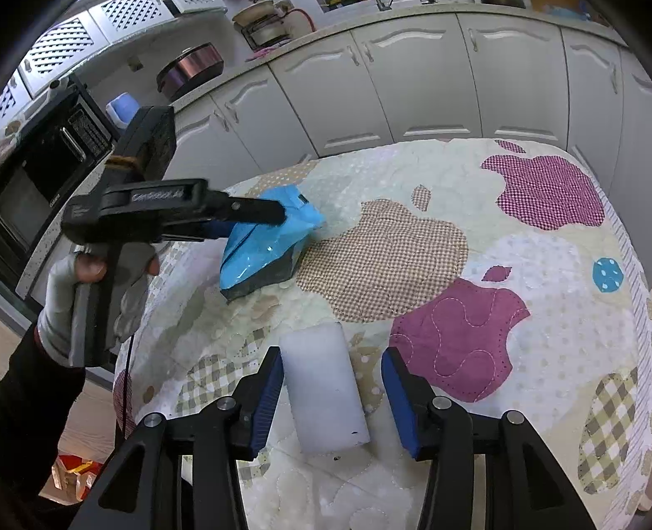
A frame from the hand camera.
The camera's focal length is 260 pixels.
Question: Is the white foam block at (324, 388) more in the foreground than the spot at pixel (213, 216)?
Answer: yes

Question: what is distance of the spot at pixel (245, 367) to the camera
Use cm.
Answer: Depth: 16.9 cm.

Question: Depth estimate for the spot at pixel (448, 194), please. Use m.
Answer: Close to 0.197 m.

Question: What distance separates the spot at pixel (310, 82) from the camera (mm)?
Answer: Around 1025 mm.

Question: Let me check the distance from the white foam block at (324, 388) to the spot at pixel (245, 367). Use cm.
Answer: roughly 8.3 cm

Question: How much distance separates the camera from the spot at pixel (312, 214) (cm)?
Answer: Maybe 19.8 cm.

